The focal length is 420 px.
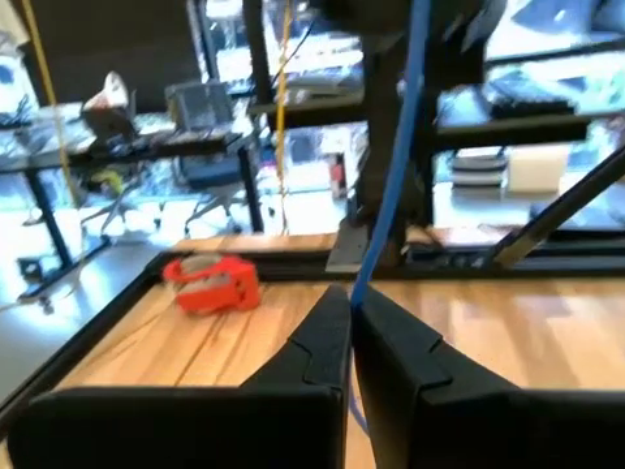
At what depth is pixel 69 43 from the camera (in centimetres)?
313.2

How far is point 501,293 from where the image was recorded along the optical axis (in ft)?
1.718

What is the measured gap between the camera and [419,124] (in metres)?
0.898

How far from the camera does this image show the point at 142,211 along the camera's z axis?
3.590m

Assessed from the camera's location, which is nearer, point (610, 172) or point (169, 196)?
point (610, 172)

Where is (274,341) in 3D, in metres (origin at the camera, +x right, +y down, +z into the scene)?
(-0.045, 0.125, 0.489)

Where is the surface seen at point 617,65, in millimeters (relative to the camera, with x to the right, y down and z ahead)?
(2052, -1134, 2864)

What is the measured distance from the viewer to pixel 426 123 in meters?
0.896

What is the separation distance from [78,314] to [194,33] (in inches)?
82.48

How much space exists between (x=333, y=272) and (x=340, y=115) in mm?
483

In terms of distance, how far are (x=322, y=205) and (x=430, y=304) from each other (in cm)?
277.4

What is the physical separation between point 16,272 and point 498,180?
3.420m

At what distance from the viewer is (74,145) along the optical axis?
2199 millimetres

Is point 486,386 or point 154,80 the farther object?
point 154,80

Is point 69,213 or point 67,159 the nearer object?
point 67,159

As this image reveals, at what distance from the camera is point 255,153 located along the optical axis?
2.220 meters

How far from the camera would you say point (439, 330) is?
1.555 ft
